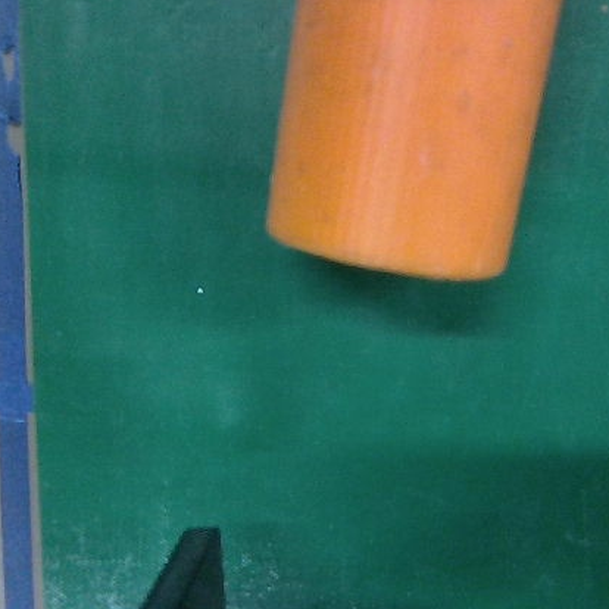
| Image-frame vertical shift to point the fingers at the orange cylinder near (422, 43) | up |
| the orange cylinder L-R distance from jaws | left: 0.4 cm |
